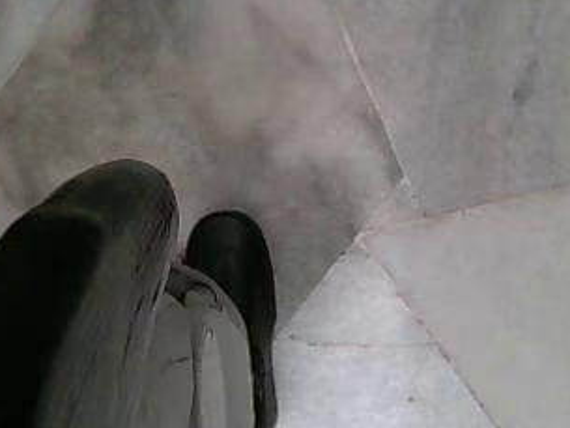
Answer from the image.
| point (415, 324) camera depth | 626 millimeters |
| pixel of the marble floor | (492, 0) |
